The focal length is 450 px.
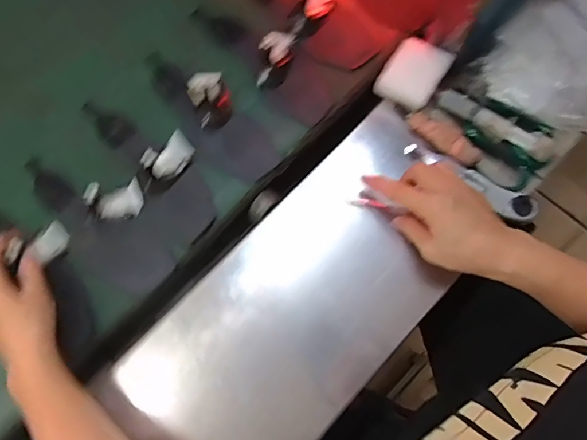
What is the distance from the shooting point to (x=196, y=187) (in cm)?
53.5

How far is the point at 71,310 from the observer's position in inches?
19.71

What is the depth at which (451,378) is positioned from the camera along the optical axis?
0.552 m

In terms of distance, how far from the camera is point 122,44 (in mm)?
609

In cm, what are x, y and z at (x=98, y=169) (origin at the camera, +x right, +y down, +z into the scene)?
(-26.5, -6.8, 61.6)

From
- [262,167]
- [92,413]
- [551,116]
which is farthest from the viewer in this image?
[262,167]

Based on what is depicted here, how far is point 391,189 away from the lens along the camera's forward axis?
18.40 inches

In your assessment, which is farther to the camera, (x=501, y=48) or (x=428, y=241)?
(x=501, y=48)

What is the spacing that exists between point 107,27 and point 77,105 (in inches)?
4.34

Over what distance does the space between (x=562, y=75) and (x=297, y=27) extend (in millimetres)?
326

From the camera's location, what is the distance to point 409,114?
0.531 m

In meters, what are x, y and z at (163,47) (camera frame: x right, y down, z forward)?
(-0.176, -0.233, 0.612)

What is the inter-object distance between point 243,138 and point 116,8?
9.65 inches

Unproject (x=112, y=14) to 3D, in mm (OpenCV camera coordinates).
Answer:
(-239, -271, 596)

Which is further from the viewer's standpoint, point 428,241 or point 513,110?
point 513,110

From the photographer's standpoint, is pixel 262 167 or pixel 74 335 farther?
pixel 262 167

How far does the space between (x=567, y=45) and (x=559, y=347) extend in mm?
357

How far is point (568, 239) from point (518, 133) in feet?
3.583

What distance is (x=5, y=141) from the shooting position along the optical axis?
1.910 feet

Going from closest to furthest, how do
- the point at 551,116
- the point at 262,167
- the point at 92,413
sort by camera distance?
the point at 92,413, the point at 551,116, the point at 262,167

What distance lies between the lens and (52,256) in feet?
1.677

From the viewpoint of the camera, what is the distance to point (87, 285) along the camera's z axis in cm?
51.1

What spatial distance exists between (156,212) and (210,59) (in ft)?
0.750
